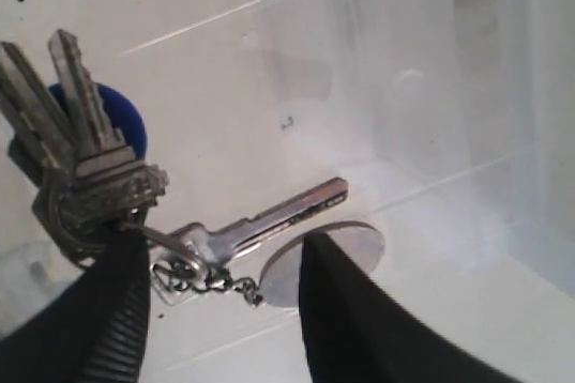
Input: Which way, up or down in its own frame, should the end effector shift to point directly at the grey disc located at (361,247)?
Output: It's down.
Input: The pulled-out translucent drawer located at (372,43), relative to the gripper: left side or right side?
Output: Right, I think.
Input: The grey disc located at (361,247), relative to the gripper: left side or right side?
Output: Right, I think.
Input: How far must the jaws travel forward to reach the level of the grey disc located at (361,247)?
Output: Approx. 19.5 centimeters.
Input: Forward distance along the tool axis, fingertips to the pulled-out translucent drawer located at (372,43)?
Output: Estimated 19.9 centimeters.
